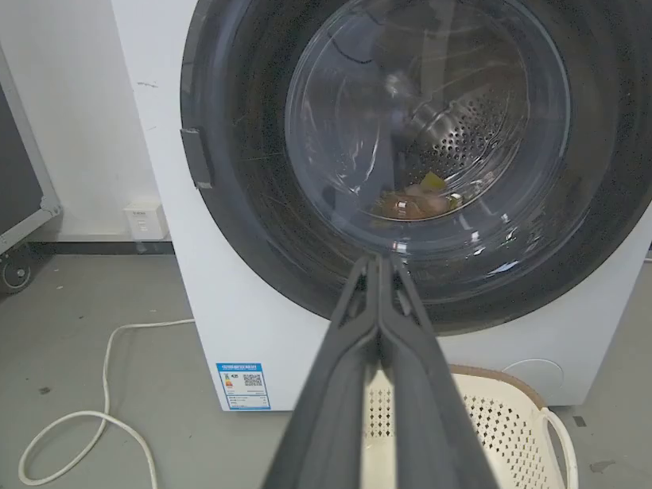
depth check: point (155, 5) beyond point (461, 357)?
No
Given point (553, 82) and point (109, 179), return the one closer to the camera.
Point (553, 82)
Please tell me whether point (506, 266) or point (573, 86) is farther from the camera.
Point (506, 266)
Looking at this photo, what's the depth of point (487, 52)?
About 0.387 meters
